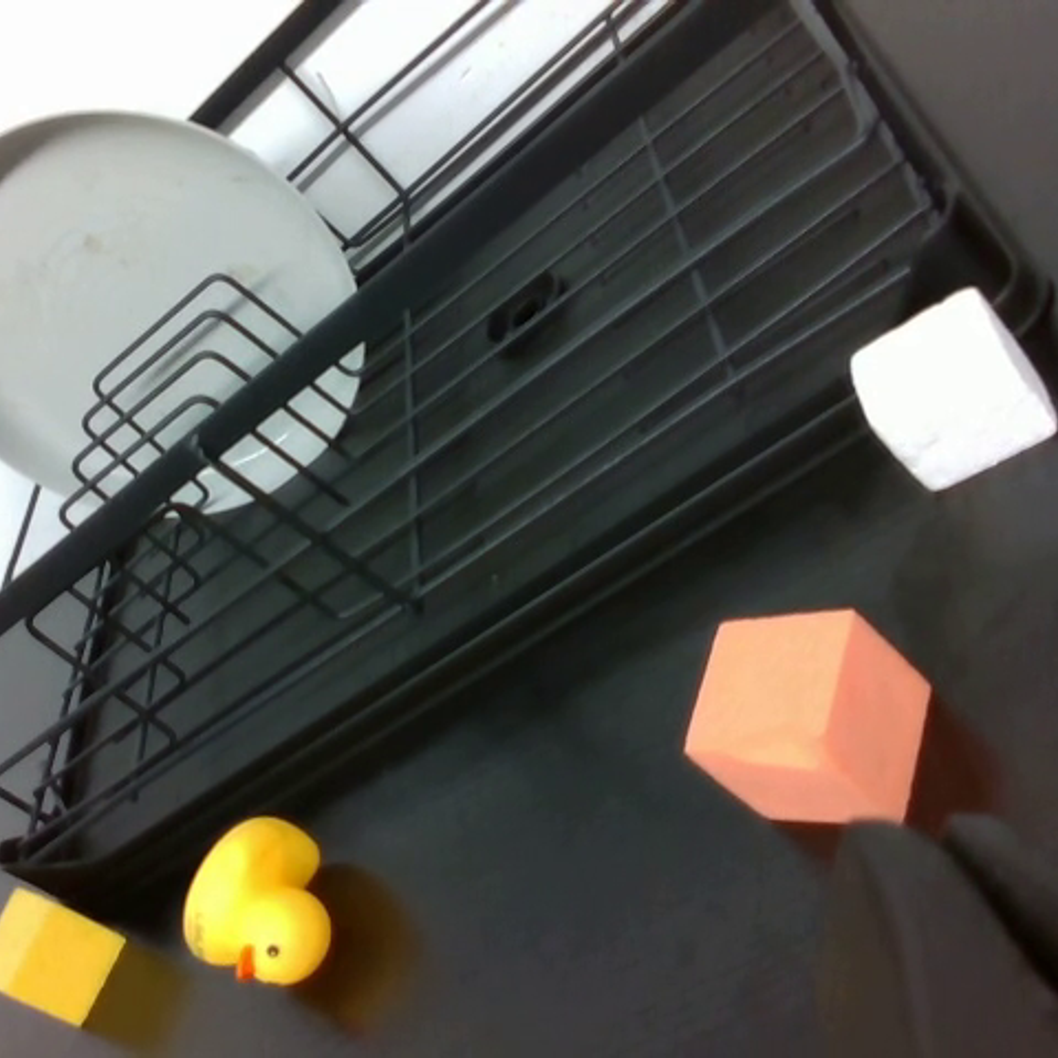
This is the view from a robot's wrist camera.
the orange block aperture needed ... 54 mm
the orange block depth (from camera) ... 311 mm
